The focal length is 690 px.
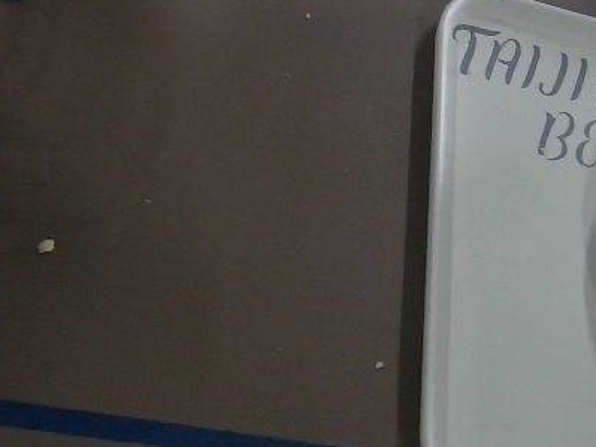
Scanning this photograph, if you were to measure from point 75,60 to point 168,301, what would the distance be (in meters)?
0.12

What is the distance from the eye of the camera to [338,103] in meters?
0.34

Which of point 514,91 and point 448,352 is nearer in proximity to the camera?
point 448,352

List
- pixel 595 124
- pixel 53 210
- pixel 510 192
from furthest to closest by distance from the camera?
pixel 595 124 → pixel 510 192 → pixel 53 210

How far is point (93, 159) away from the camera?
0.30 metres

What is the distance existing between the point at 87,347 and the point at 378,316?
12.3cm

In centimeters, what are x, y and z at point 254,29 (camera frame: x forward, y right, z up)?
(34.2, -2.1, 9.3)

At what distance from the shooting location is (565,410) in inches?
12.20

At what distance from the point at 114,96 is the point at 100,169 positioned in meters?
0.04

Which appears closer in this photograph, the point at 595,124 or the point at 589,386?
the point at 589,386

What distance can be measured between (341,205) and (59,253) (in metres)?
0.12

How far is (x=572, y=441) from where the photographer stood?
1.003 feet

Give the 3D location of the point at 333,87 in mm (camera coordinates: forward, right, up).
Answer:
(341, 18, 66)

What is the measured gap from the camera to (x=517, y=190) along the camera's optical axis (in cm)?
34.2

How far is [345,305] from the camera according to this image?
30.6cm

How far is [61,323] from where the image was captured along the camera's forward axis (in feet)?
0.92

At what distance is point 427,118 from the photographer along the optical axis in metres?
0.35

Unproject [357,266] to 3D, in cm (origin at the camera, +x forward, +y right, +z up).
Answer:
(31.3, 2.7, -2.0)

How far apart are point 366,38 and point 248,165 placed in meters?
0.10

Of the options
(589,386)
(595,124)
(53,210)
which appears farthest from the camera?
(595,124)

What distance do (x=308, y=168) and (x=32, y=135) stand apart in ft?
0.39

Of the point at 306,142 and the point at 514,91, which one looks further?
the point at 514,91

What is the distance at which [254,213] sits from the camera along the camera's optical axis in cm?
31.1
